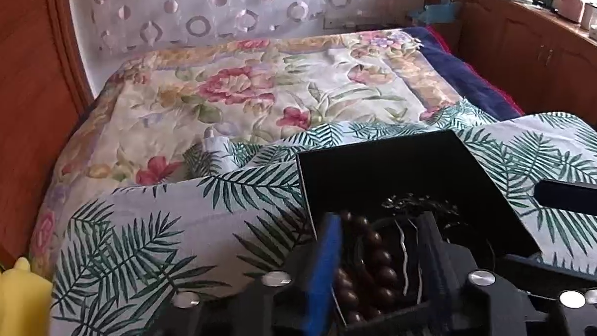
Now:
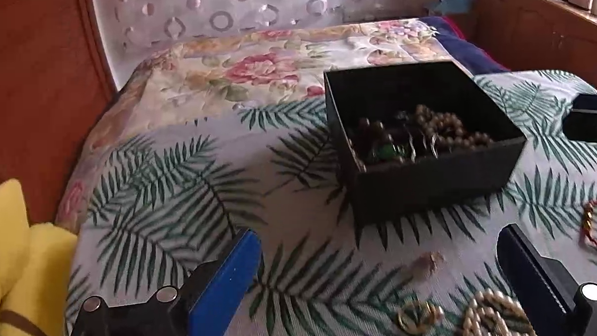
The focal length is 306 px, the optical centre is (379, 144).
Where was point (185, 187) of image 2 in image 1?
[148, 284]
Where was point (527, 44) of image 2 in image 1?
[513, 57]
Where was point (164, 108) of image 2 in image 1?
[133, 129]
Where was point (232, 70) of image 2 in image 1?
[205, 85]
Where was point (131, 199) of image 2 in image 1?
[94, 289]
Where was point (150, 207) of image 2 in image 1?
[114, 304]
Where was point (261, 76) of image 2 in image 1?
[236, 94]
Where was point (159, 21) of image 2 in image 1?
[135, 25]
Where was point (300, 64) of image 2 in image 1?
[277, 79]
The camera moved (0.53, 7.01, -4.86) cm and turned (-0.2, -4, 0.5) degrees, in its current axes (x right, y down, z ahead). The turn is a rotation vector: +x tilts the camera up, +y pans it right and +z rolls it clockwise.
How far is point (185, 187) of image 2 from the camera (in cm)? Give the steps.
Match in image 1: (148, 284)
Lens distortion: too large to triangulate
Depth: about 22.5 cm
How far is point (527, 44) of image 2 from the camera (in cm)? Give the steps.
Match in image 1: (513, 57)
Lens distortion: too large to triangulate
Depth: about 147.4 cm
